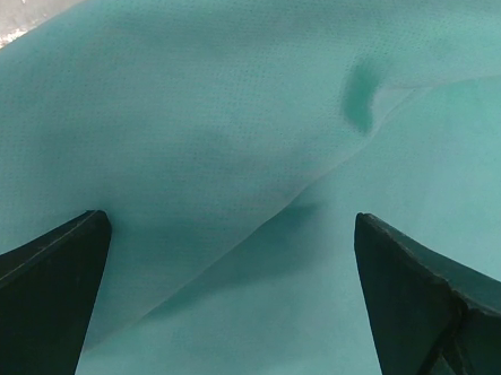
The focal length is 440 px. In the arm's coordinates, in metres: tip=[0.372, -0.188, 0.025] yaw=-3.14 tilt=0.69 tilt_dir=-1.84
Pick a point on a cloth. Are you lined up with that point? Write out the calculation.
Cloth: at (381, 46)
Going straight down, the gripper lands at: (227, 215)
Offset right in the image ≈ 0.053 m
Offset up in the image ≈ 0.059 m
Image right, in the arm's axes = (cos(yaw), sin(yaw)) = (cos(-3.14), sin(-3.14)) = (-1.000, -0.002)
Image up, in the arm's axes = (-sin(yaw), cos(yaw)) = (0.002, -1.000)
Move = offset right × image right + offset up × image up = 0.053 × (-1.000, -0.002) + 0.059 × (0.002, -1.000) = (-0.053, -0.059) m
New position = tip + move = (0.372, -0.188) + (-0.053, -0.059) = (0.319, -0.247) m
Distance to move = √((-0.053)² + (-0.059)²) = 0.079 m
Lined up (within 0.02 m)? 0.079 ≥ 0.02, so no
